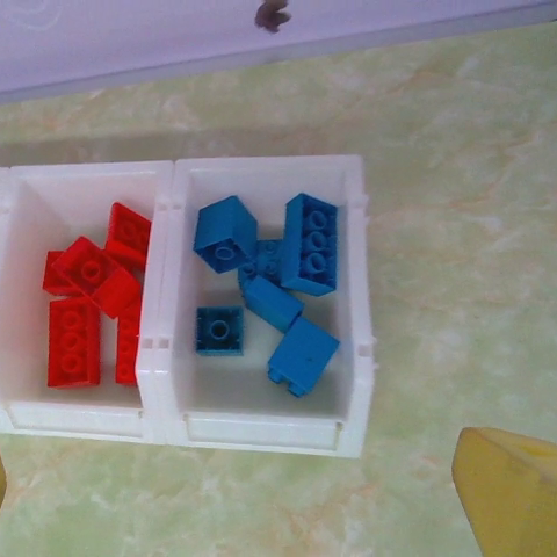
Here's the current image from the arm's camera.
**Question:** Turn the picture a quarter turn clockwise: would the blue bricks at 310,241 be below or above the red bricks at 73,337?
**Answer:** below

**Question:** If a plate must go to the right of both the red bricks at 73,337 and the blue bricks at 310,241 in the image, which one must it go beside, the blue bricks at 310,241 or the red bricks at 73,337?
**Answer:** the blue bricks

